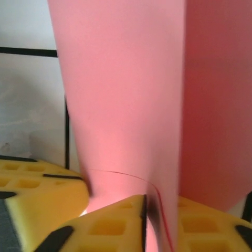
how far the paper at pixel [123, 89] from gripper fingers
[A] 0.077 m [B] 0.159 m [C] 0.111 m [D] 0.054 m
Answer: D
